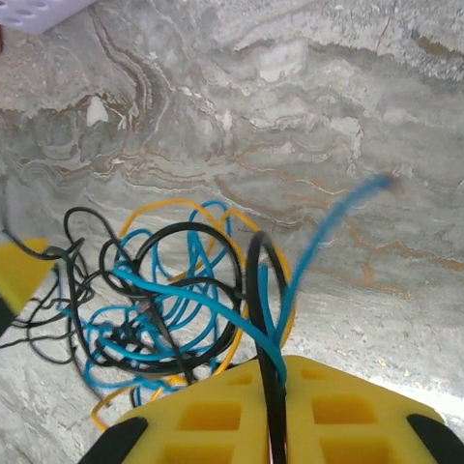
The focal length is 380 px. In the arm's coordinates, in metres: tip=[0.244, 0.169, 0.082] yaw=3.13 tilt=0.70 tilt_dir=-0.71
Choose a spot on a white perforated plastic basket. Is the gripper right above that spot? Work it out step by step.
White perforated plastic basket: pixel (34, 16)
Where the gripper would land: (369, 317)
Offset right in the picture ≈ -0.198 m
Offset up in the picture ≈ 0.170 m
Picture right, in the arm's axes = (cos(yaw), sin(yaw)) = (cos(3.13), sin(3.13)) = (-1.000, 0.012)
Picture up, in the arm's axes = (-sin(yaw), cos(yaw)) = (-0.012, -1.000)
Move = offset right × picture right + offset up × picture up = -0.198 × (-1.000, 0.012) + 0.170 × (-0.012, -1.000) = (0.196, -0.172) m
New position = tip + move = (0.244, 0.169) + (0.196, -0.172) = (0.440, -0.003) m
Length of the move = √(0.196² + (-0.172)²) = 0.261 m
Lined up (within 0.02 m)? 0.261 ≥ 0.02, so no
